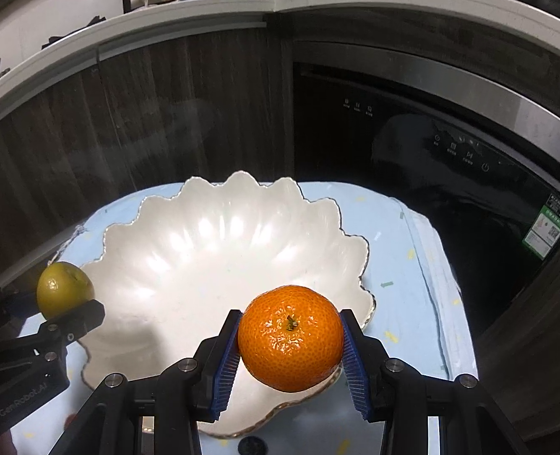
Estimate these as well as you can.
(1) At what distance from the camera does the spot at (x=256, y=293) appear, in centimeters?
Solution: Its depth is about 25.9 cm.
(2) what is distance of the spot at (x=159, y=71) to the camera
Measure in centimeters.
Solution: Close to 40.0 cm.
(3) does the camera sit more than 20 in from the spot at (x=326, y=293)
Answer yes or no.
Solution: No.
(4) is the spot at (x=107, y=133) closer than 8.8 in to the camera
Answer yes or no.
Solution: No.
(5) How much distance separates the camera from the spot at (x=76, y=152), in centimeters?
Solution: About 38.7 cm.
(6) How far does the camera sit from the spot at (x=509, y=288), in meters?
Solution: 0.266 m from the camera.
